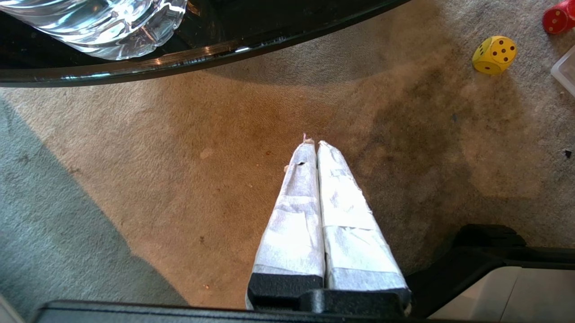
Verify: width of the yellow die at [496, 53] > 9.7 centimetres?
no
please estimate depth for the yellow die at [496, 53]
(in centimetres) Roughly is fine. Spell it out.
fifty-three centimetres
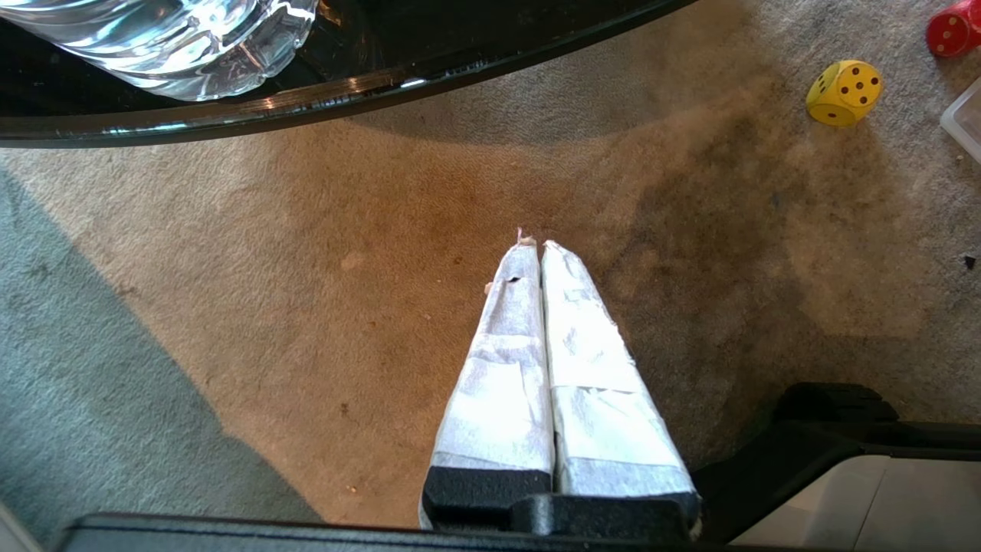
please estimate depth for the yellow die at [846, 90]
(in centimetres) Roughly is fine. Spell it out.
fifty-three centimetres
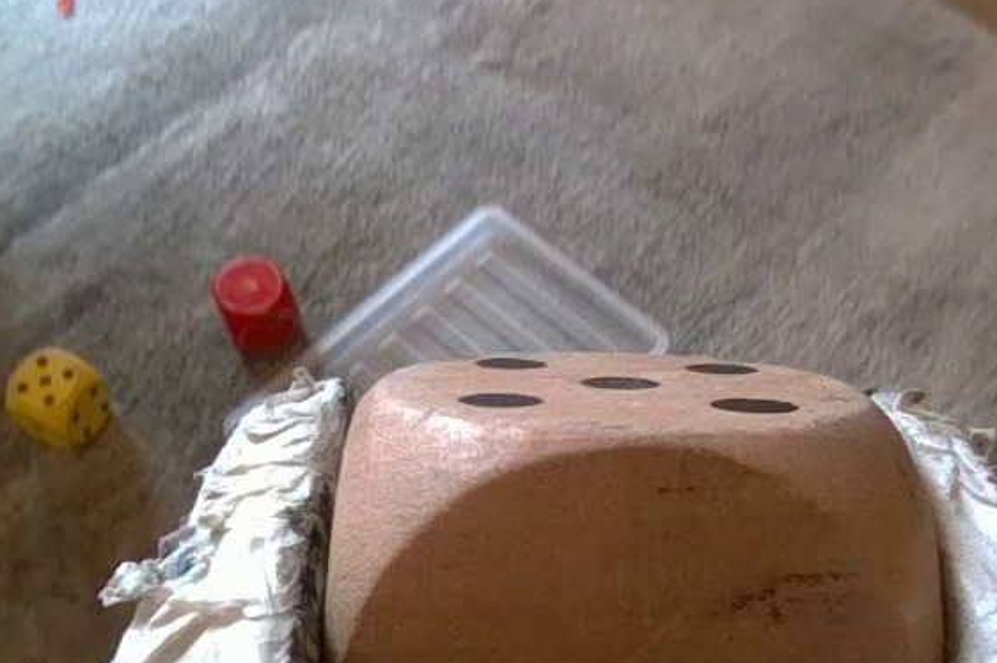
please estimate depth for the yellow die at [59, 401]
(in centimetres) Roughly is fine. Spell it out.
seventy-seven centimetres
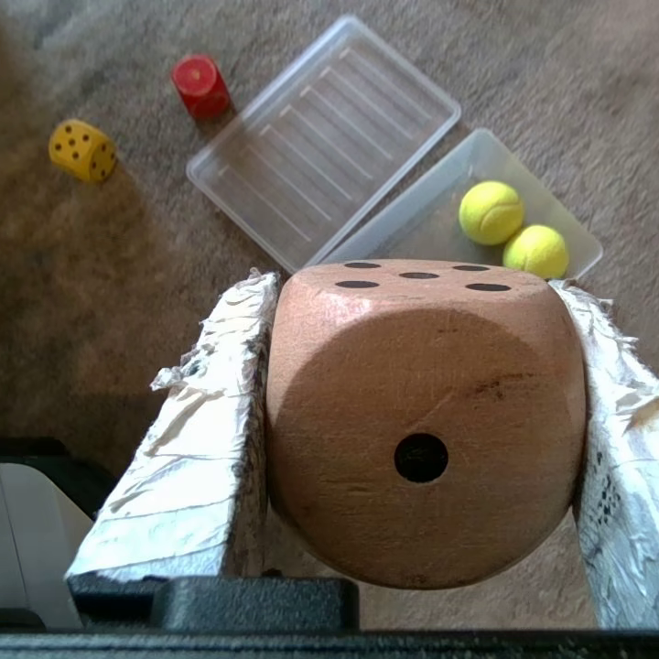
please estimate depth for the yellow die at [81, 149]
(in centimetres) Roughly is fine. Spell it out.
sixty-four centimetres
